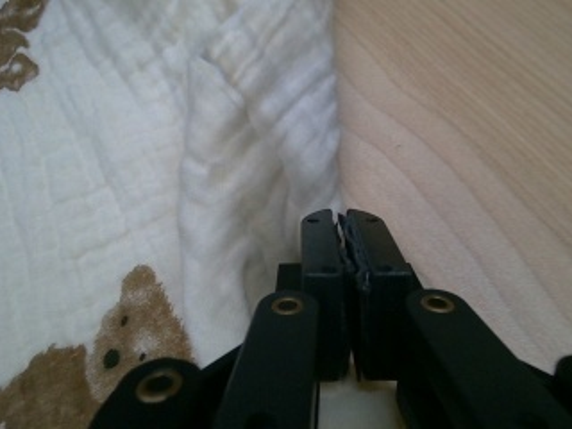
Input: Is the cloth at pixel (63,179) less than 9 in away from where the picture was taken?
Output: Yes
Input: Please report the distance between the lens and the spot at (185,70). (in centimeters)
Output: Roughly 16 cm
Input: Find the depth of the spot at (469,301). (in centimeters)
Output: Roughly 11 cm
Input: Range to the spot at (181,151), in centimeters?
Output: Roughly 14 cm
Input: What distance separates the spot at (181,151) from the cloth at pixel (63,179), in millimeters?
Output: Roughly 43 mm
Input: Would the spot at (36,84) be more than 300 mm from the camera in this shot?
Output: No
